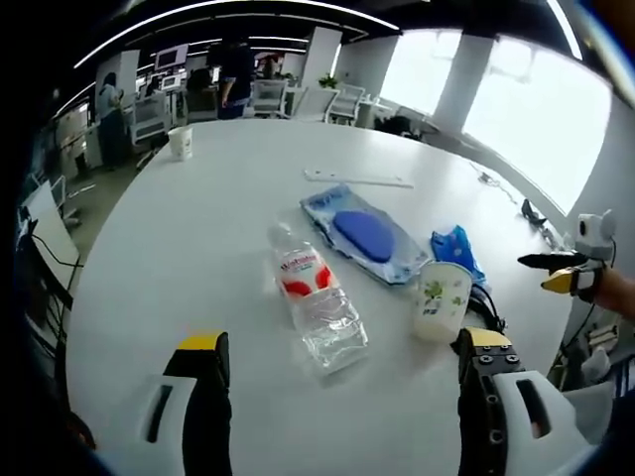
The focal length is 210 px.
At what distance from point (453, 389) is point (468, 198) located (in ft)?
2.076

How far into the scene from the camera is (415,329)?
0.706ft

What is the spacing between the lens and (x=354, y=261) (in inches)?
11.15

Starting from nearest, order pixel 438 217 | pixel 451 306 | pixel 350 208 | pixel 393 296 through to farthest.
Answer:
pixel 451 306, pixel 393 296, pixel 350 208, pixel 438 217

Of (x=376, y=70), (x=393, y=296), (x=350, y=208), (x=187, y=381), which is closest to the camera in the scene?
(x=187, y=381)

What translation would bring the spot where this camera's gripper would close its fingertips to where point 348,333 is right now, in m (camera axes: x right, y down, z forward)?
(0.014, 0.031, 0.055)

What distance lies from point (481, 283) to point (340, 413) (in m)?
0.268

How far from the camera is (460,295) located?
0.658ft

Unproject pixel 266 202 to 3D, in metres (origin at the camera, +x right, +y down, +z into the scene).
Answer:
(-0.121, -0.072, 0.343)

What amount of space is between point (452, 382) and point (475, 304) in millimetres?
133

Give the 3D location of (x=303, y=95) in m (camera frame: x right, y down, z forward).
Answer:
(-0.303, -1.348, 1.537)

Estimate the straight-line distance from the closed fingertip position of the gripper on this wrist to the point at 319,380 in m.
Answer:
0.092

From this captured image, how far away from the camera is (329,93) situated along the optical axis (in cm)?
166.1

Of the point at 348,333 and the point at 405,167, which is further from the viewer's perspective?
the point at 405,167

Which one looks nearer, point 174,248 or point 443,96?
point 174,248

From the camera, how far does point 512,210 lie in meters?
0.736

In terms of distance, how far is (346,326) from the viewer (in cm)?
17.8

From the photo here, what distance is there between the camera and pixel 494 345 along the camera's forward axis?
0.226ft

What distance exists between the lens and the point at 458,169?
90.0cm

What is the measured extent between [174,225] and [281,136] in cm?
49.4

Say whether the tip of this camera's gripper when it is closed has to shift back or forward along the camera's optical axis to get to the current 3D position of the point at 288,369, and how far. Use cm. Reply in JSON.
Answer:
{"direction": "forward", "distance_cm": 4.7}

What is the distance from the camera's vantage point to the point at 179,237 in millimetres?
245

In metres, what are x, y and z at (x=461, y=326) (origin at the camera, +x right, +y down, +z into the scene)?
(0.178, 0.117, 0.244)

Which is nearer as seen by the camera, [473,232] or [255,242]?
[255,242]

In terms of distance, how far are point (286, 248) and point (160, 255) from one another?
19.2 cm

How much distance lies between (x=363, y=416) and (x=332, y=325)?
99 millimetres

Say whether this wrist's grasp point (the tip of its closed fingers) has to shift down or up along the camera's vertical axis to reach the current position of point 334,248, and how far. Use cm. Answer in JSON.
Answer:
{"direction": "up", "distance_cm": 4.5}
